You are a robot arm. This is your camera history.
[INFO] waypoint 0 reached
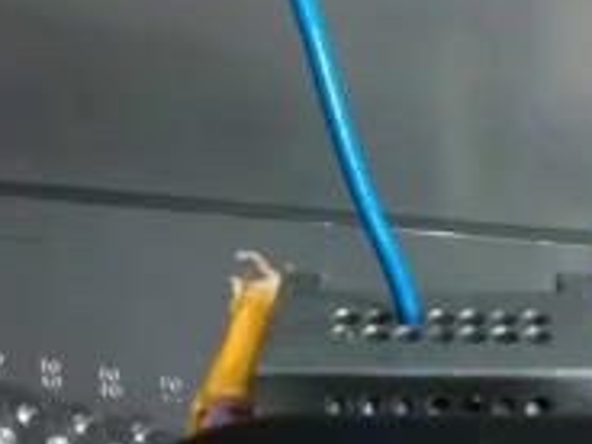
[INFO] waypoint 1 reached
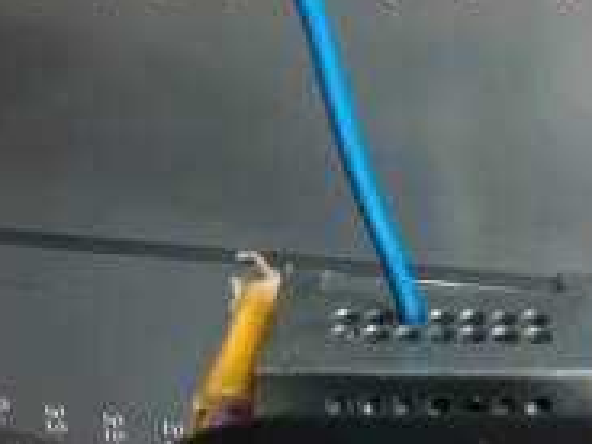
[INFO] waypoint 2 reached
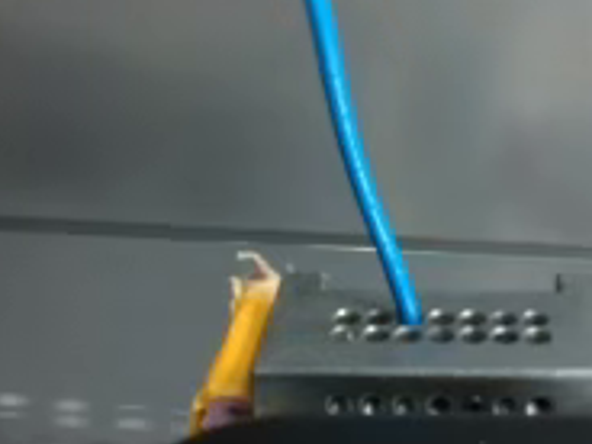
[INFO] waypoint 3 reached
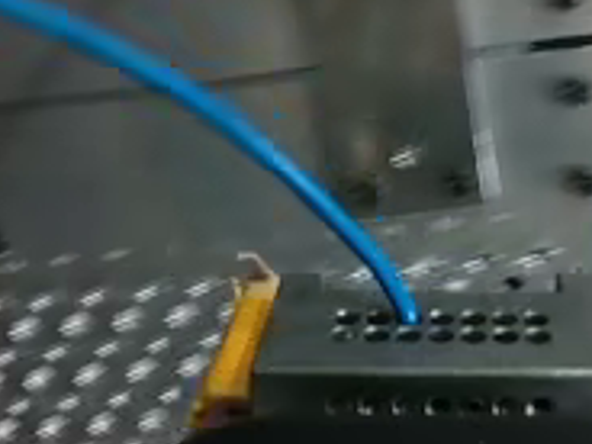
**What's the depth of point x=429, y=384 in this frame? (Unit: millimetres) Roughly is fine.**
108

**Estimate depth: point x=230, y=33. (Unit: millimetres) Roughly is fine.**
332

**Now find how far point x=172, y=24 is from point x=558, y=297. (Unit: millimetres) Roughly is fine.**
240

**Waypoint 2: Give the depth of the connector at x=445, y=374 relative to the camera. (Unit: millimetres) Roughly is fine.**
108

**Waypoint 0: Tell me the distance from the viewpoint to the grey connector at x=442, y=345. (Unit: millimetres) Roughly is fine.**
113

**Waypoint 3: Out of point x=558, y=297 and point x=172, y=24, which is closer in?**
point x=558, y=297

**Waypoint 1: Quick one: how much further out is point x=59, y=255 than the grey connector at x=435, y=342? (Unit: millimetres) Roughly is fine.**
173

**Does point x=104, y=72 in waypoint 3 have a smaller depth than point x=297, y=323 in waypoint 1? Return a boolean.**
false

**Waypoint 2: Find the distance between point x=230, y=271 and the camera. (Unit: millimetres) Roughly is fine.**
259

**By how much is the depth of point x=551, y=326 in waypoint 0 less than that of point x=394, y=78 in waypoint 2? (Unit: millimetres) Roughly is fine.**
115

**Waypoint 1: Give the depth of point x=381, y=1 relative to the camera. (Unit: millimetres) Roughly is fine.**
229

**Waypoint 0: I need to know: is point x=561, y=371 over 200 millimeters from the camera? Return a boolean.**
false

